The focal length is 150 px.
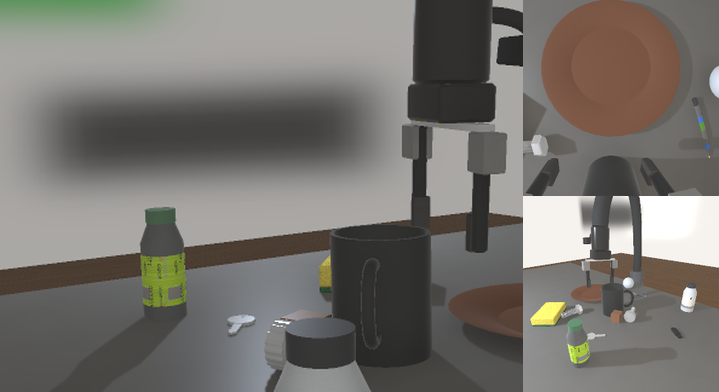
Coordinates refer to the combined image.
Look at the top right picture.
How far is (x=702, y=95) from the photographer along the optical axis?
0.242m

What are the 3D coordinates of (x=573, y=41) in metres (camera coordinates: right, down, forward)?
(-0.068, -0.085, 0.212)

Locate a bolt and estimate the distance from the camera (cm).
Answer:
[526,147], 19.7 cm

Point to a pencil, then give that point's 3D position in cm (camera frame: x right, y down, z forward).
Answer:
(702, 124), at (13.8, 4.3, 23.6)

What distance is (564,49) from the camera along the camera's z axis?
209mm

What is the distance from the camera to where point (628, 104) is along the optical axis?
22.6cm

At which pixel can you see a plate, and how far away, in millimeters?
(610, 67), 222 millimeters

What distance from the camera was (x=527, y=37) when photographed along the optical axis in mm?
210

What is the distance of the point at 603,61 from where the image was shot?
220 mm

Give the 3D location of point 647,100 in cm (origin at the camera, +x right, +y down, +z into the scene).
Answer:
(3.9, 0.3, 22.4)

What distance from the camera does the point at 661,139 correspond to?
0.787ft

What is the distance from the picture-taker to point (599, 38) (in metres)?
0.218

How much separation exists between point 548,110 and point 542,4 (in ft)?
0.607

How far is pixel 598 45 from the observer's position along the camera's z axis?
21.8cm
